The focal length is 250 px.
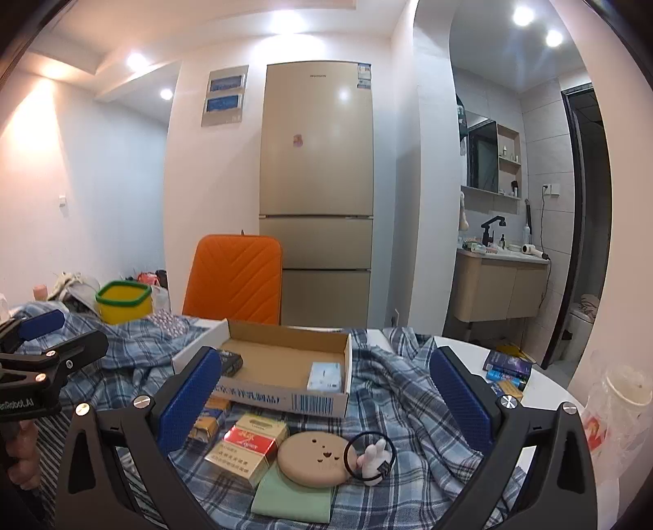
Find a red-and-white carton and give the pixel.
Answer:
[249, 449]

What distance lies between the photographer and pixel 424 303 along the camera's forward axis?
4.216 feet

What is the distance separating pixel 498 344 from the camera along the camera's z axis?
1722 millimetres

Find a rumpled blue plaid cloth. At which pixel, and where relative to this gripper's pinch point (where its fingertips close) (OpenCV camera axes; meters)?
(392, 379), offset (0.094, 0.114, 0.199)

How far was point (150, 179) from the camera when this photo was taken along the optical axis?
2.631m

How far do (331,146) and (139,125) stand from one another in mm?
3050

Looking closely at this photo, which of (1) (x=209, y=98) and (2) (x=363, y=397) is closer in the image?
(2) (x=363, y=397)

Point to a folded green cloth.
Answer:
(292,495)

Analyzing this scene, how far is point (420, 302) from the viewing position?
1284 millimetres

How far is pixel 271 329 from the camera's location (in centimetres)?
44.9

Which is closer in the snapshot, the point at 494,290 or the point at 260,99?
the point at 494,290

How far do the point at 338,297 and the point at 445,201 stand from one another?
74.0cm

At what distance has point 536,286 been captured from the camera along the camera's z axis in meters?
1.254

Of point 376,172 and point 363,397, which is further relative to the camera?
point 376,172

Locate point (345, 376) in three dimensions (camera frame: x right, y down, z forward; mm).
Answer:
(27, 142, 331)

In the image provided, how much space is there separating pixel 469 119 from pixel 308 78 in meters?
1.234

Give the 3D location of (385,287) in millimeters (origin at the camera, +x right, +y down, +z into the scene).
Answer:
(421, 89, 1750)

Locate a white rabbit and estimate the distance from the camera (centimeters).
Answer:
(369, 457), 18.9 centimeters

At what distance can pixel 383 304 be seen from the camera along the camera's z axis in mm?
1780

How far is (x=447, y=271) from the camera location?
1.240 metres

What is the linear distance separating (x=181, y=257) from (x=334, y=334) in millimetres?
1667

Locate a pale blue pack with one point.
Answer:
(325, 377)

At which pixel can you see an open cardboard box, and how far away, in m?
(286, 398), 0.268 m
